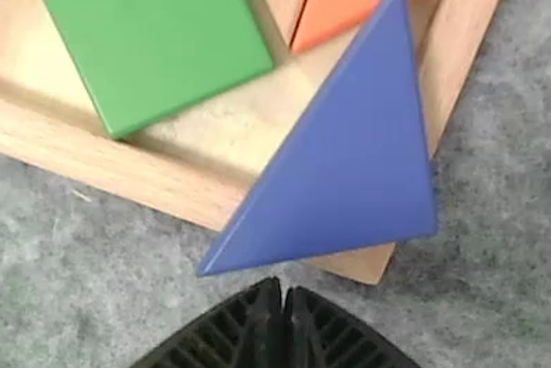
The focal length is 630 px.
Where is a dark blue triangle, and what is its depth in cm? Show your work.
Pixel: (346, 153)
Opposite edges: (296, 123), (436, 218)
Apparent size = √((436 - 296)² + (218 - 123)²) = 169 px
True size ≈ 3.2 cm
Distance = focal length · true size / apparent size = 630 · 3.2 / 169 = 11.9 cm
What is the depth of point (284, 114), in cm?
13.3
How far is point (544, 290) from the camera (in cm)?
14.3
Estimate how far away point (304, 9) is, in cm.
12.3
